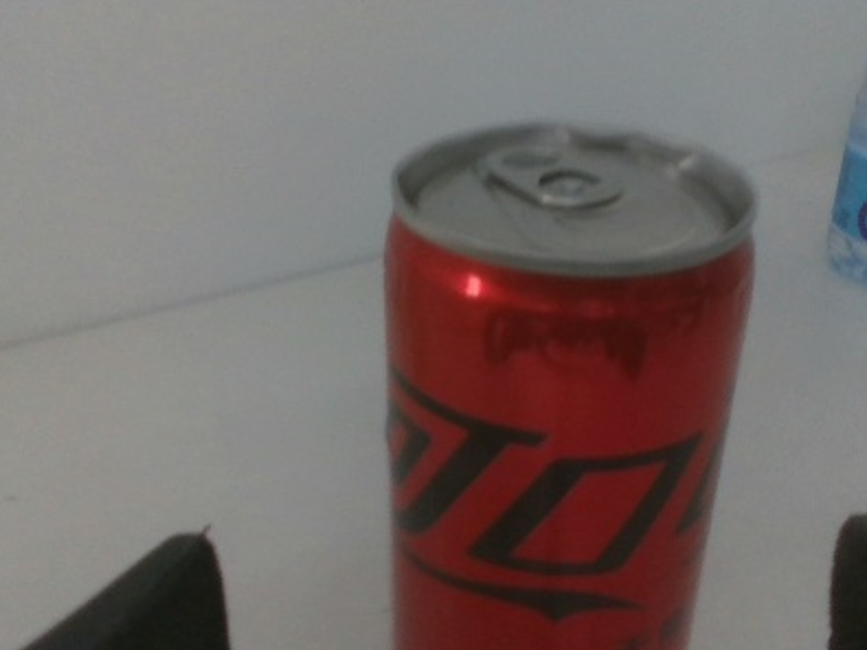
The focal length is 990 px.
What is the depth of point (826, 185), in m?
0.584
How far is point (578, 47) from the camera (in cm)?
50.3
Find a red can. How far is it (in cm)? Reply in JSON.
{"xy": [558, 455], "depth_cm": 16.3}
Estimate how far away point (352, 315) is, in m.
0.430
